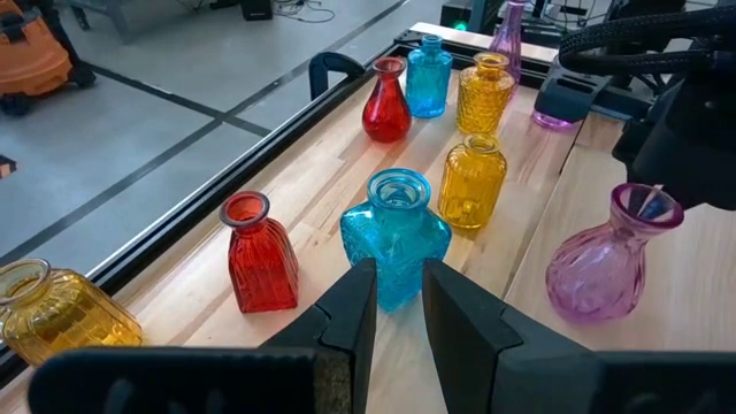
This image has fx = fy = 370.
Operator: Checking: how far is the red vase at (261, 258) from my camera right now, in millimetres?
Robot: around 297mm
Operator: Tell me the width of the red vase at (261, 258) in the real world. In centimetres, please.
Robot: around 5.0cm
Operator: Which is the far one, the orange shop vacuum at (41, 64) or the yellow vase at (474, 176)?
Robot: the orange shop vacuum
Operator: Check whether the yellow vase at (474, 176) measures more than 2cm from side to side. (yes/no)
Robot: yes
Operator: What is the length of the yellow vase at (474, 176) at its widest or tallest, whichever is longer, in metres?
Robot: around 0.098m
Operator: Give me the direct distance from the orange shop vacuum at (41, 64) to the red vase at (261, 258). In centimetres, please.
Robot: around 273.7cm
